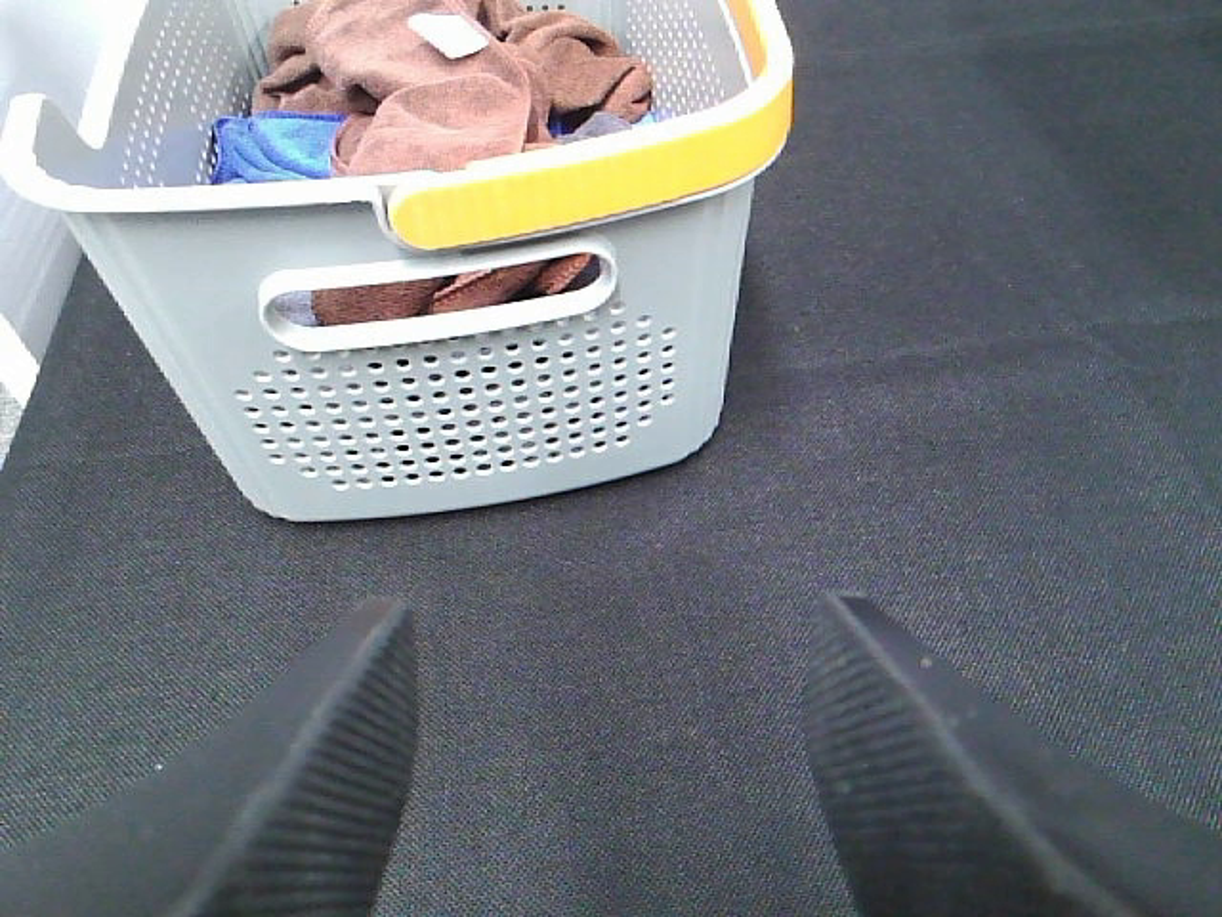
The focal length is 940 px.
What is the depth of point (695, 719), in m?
0.365
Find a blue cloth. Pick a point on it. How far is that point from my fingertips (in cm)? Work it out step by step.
Where the fingertips would meet: at (607, 663), depth ≈ 12.1 cm
Blue cloth: at (273, 144), depth ≈ 48.8 cm
Ahead = object depth − fingertip depth = 48.8 − 12.1 = 36.7 cm
Right of the fingertips ≈ -17.2 cm
Down from the fingertips ≈ -17.2 cm
Distance = √(ahead² + right² + down²) = √(36.7² + (-17.2)² + (-17.2)²) = 44.0 cm
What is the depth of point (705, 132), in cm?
29.5
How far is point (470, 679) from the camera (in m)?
0.379
